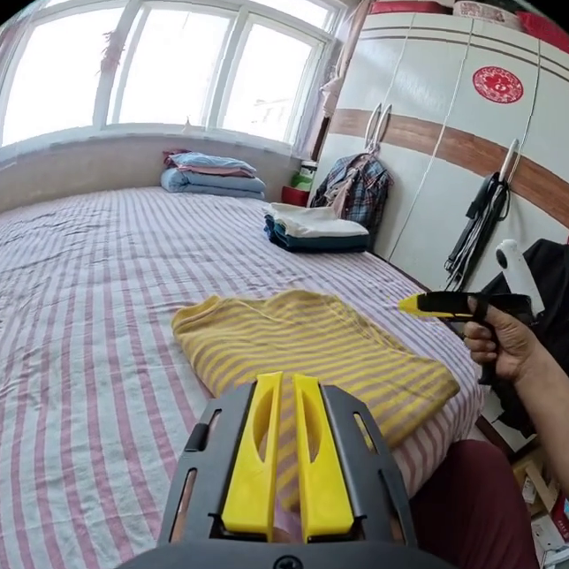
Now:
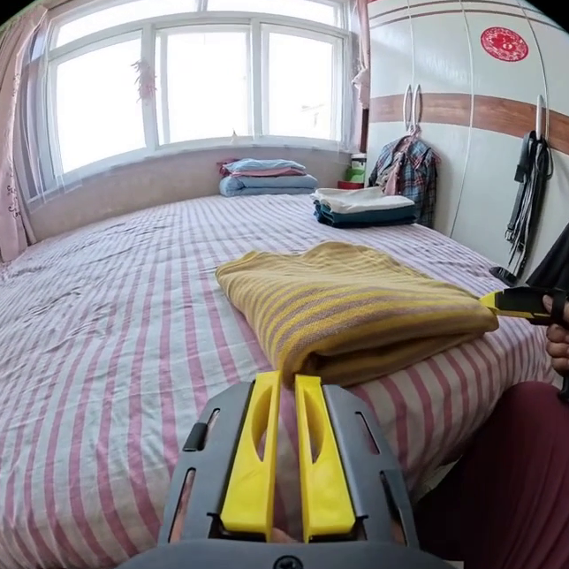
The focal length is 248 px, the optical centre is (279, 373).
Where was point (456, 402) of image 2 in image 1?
[418, 475]
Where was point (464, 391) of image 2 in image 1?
[424, 464]
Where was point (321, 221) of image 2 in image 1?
[273, 241]
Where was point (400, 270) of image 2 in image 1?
[370, 336]
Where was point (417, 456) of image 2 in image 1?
hidden
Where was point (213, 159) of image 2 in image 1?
[160, 147]
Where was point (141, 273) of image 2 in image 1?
[75, 301]
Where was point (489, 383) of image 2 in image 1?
[441, 447]
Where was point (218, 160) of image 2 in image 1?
[165, 149]
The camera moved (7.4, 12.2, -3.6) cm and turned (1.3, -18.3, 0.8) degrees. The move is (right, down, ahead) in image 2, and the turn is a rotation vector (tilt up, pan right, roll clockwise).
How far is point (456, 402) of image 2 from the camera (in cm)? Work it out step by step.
Match in image 1: (418, 475)
Lens distortion: too large to triangulate
Estimated depth ≈ 27.4 cm
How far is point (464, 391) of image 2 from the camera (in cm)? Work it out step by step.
Match in image 1: (424, 464)
Lens distortion: too large to triangulate
Estimated depth ≈ 27.9 cm
